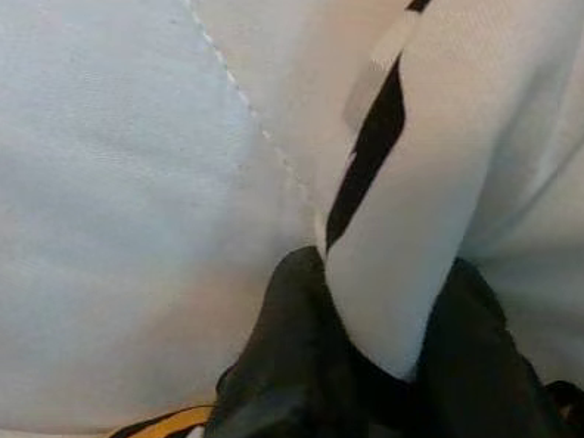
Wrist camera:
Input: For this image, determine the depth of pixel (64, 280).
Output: 3.9 in
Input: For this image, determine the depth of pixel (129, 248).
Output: 3.8 in
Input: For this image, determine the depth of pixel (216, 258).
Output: 3.8 in
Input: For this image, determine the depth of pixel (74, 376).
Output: 4.3 in
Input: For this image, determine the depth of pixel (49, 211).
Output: 3.7 in
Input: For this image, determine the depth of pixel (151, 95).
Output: 3.4 in
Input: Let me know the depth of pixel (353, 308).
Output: 2.5 in
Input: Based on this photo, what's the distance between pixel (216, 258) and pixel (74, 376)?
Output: 1.5 in
